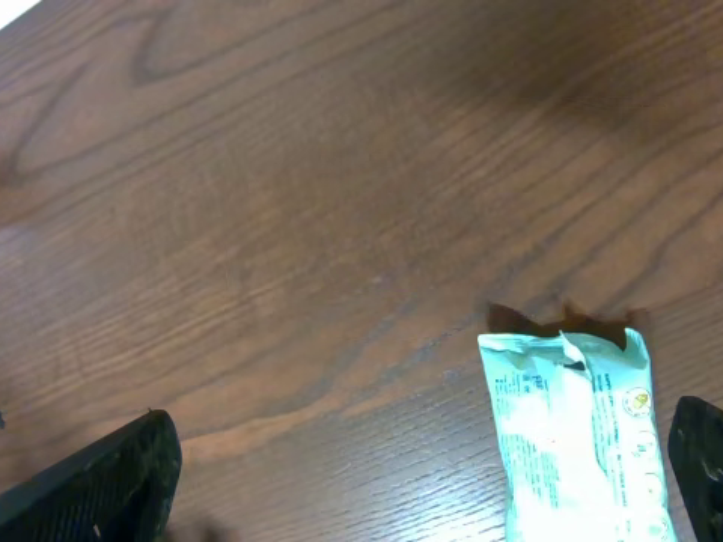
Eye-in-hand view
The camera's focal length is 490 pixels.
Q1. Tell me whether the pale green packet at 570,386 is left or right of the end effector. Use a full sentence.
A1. Horizontally, the pale green packet at 570,386 is offset from the gripper to the right.

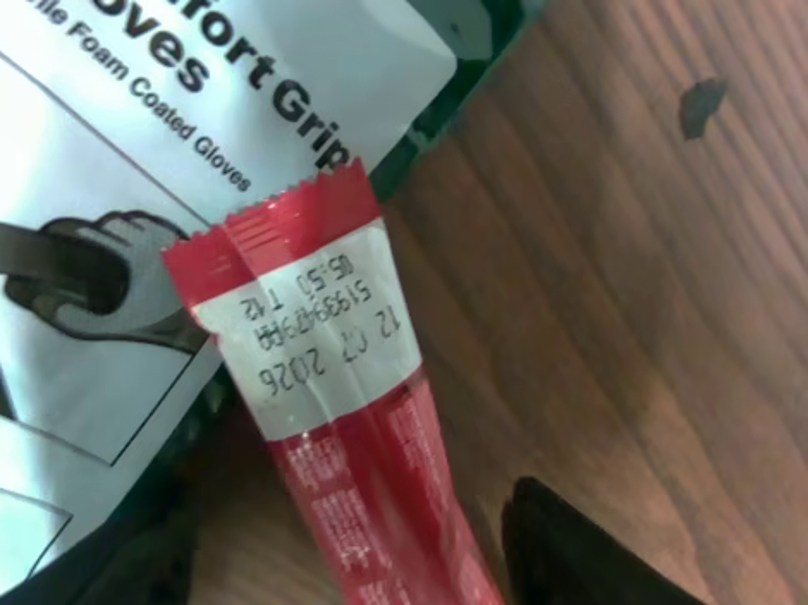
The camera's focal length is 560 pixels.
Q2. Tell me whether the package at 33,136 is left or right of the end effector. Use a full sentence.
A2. Horizontally, the package at 33,136 is offset from the gripper to the left.

